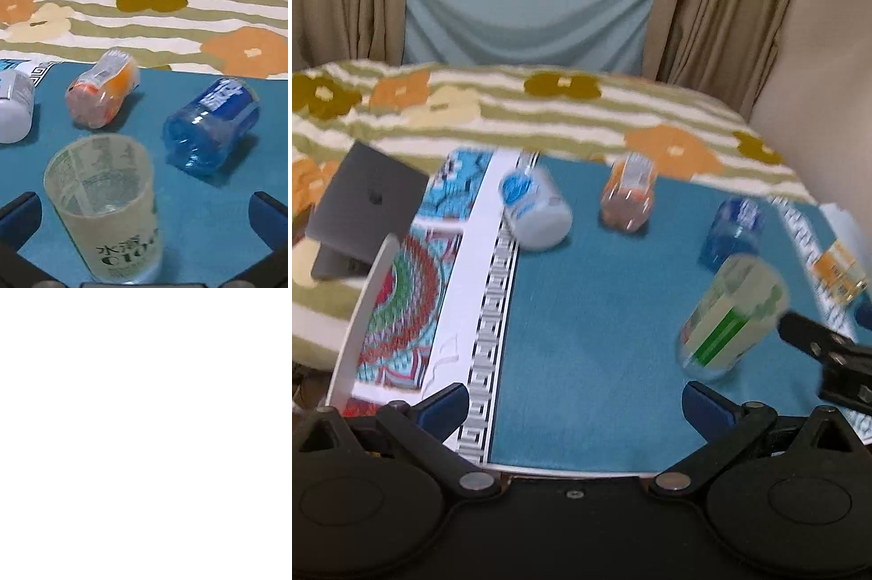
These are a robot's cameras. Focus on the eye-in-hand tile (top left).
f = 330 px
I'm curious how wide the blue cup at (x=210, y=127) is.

5.6 cm

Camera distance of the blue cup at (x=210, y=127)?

26.7 cm

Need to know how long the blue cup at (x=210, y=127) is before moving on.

10.2 cm

